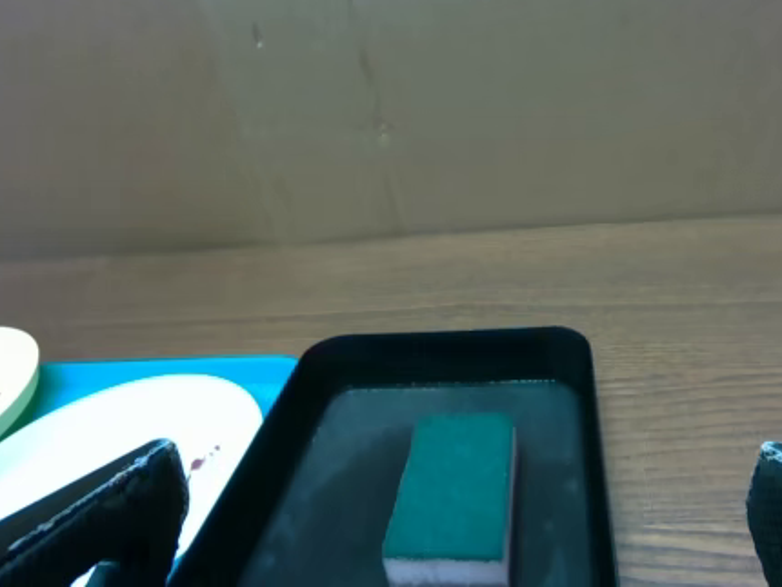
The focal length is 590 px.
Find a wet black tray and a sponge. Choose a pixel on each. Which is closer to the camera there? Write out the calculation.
Wet black tray: at (297, 522), depth: about 31.7 cm
Sponge: at (446, 540), depth: about 26.0 cm
Depths: 26.0 < 31.7
Answer: sponge
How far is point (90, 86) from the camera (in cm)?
61.2
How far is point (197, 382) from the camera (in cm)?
40.3
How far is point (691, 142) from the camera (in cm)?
56.4
